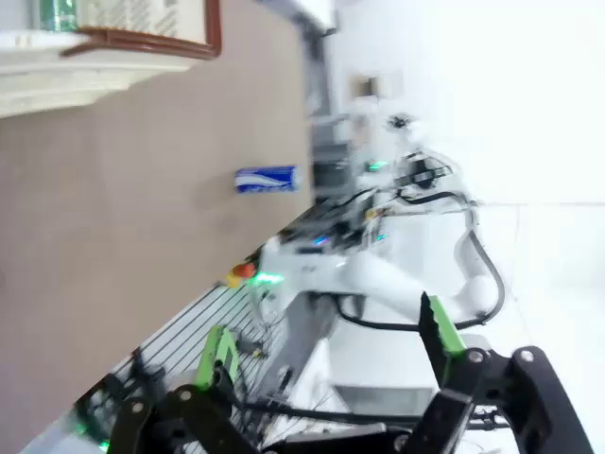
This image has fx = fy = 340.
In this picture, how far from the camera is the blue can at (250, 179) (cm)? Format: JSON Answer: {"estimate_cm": 68.0}
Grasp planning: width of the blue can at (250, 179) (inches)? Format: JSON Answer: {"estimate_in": 1.9}
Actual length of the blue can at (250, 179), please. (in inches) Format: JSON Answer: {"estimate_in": 5.1}
